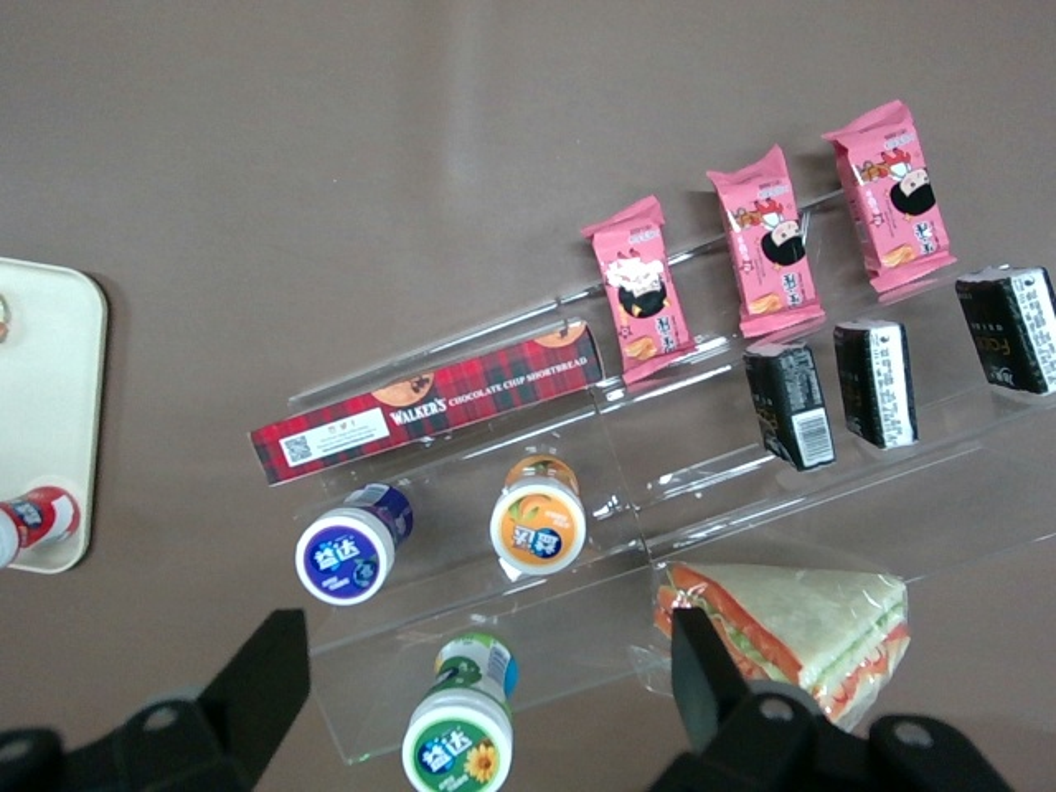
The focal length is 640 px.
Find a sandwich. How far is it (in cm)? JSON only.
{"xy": [799, 637], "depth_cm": 29.7}
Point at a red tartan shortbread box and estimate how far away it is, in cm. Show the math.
Position in the image: (426, 410)
Endpoints: (260, 459), (595, 348)
Size in the image = √((595 − 260)² + (459 − 348)²) = 353 px
Real size ≈ 23.4 cm
Distance from the camera = focal length × real size ÷ size in the image = 640 × 23.4 ÷ 353 = 42.4 cm
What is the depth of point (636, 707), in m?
0.55
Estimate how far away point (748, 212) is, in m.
0.44
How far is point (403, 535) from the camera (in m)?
0.42
